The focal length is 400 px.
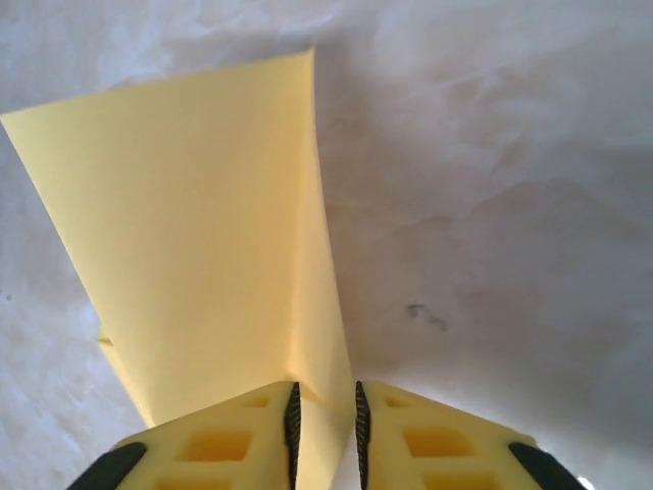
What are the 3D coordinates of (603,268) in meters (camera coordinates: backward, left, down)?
(-0.104, -0.072, 0.005)

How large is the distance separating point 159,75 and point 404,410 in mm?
164

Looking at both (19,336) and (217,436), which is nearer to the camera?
(217,436)

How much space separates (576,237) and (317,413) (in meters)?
0.093

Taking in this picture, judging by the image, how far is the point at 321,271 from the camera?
13.7cm

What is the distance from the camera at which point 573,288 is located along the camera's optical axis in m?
0.107

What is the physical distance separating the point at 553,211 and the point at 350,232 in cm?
6.0

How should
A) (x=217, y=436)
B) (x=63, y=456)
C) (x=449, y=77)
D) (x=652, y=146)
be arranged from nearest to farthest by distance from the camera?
(x=217, y=436) → (x=652, y=146) → (x=449, y=77) → (x=63, y=456)

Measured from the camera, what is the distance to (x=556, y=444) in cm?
11.0

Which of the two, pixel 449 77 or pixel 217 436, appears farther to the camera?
pixel 449 77

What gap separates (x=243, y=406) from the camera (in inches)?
3.01

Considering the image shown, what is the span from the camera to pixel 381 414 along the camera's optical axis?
7.3 centimetres

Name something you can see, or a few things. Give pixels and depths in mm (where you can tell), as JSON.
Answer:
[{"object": "yellow folded paper plane", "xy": [204, 235]}, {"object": "marbled beige tabletop", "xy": [510, 204], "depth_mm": 113}]

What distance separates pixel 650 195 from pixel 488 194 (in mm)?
38

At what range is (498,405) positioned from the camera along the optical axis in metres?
0.116

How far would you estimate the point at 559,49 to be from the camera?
106mm

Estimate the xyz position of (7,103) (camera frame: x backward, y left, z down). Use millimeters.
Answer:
(-218, 175, -80)

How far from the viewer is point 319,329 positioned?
137mm
